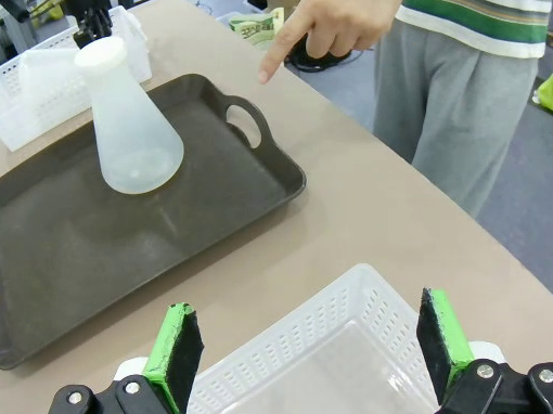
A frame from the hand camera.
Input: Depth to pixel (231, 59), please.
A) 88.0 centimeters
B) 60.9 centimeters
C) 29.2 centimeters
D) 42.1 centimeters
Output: B) 60.9 centimeters
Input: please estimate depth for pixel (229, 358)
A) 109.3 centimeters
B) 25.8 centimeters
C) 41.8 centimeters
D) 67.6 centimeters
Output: B) 25.8 centimeters
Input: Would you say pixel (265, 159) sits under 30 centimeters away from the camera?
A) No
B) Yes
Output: A) No
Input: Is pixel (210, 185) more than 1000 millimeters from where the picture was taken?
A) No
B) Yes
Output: A) No
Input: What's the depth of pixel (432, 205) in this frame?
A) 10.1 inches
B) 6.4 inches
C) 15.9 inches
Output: C) 15.9 inches
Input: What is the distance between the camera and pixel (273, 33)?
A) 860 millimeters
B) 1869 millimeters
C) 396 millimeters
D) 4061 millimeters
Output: B) 1869 millimeters
